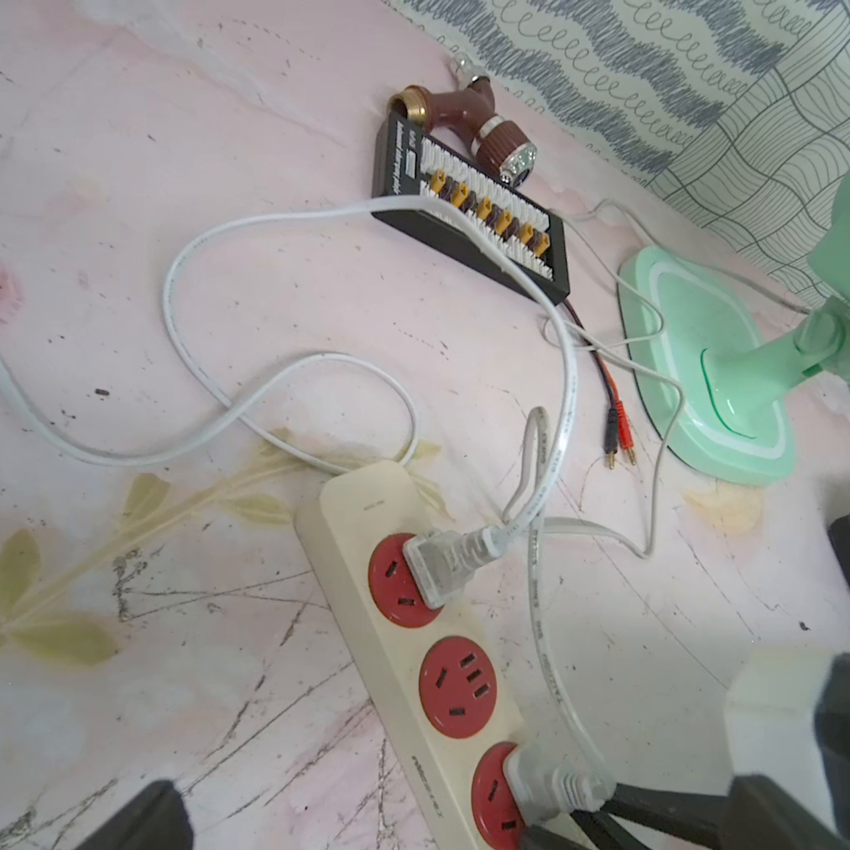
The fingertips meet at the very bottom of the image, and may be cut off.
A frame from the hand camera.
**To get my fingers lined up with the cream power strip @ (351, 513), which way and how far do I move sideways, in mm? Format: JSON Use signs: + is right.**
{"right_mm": -43}

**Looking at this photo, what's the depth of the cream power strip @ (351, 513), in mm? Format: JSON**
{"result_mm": 229}

